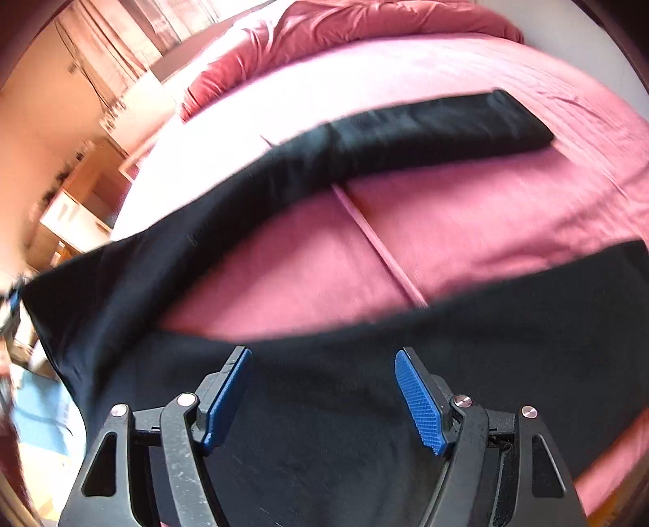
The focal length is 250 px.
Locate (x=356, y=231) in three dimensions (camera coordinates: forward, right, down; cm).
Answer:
(21.1, 3.0, -4.5)

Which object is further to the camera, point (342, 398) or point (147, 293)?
point (147, 293)

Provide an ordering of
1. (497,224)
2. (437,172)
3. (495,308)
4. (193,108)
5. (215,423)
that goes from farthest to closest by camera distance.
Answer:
(193,108) > (437,172) > (497,224) > (495,308) > (215,423)

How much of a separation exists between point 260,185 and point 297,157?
1.71 inches

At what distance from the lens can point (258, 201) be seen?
22.2 centimetres

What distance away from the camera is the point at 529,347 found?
12.2 centimetres

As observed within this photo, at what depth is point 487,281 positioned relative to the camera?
15.7 centimetres

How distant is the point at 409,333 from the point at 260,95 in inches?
26.73

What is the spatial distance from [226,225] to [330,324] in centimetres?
14.0

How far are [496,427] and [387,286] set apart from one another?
0.13 m

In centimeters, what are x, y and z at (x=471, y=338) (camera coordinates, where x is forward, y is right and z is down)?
(14.2, 9.9, 3.6)

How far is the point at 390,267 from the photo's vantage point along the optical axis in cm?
18.8

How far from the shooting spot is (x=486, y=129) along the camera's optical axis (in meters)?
0.18

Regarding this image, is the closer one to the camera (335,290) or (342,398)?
(342,398)

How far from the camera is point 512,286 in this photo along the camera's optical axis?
144 mm

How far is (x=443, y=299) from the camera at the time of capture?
0.536 ft

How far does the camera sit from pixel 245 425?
0.16 m

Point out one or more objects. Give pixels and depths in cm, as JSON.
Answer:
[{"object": "black pants", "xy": [365, 405], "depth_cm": 14.8}, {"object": "pink bed", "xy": [446, 211], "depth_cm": 19.1}]
